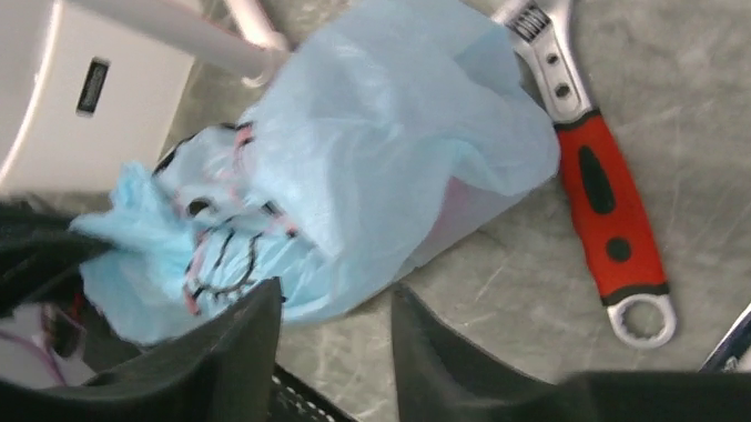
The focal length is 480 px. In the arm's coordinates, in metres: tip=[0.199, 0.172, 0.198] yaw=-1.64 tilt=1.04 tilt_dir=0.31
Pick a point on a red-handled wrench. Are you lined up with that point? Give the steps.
Red-handled wrench: pixel (608, 213)
Where the gripper would land if lowered vertically: (503, 272)
Offset right in the image ≈ 0.062 m
Offset up in the image ≈ 0.034 m
Image right, in the arm's axes = (cos(yaw), sin(yaw)) = (cos(-1.64), sin(-1.64)) = (-0.069, -0.998)
Image up, in the arm's axes = (-sin(yaw), cos(yaw)) = (0.998, -0.069)
Move = offset right × image right + offset up × image up = 0.062 × (-0.069, -0.998) + 0.034 × (0.998, -0.069) = (0.030, -0.064) m
Target = tip + move = (0.199, 0.172) + (0.030, -0.064) = (0.229, 0.108) m
Length of the move = √(0.030² + (-0.064)²) = 0.071 m
Lined up (within 0.02 m)? 0.071 ≥ 0.02, so no
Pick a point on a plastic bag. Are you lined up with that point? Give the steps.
Plastic bag: pixel (393, 126)
Where the gripper would land if lowered vertically: (503, 272)
Offset right in the image ≈ 0.008 m, ignoring height (the point only appears left of the landing spot because of the viewpoint)
Offset up in the image ≈ 0.056 m
Image right, in the arm's axes = (cos(yaw), sin(yaw)) = (cos(-1.64), sin(-1.64)) = (-0.069, -0.998)
Image up, in the arm's axes = (-sin(yaw), cos(yaw)) = (0.998, -0.069)
Move = offset right × image right + offset up × image up = 0.008 × (-0.069, -0.998) + 0.056 × (0.998, -0.069) = (0.055, -0.012) m
Target = tip + move = (0.199, 0.172) + (0.055, -0.012) = (0.254, 0.160) m
Length of the move = √(0.055² + (-0.012)²) = 0.056 m
Lined up (within 0.02 m)? 0.056 ≥ 0.02, so no
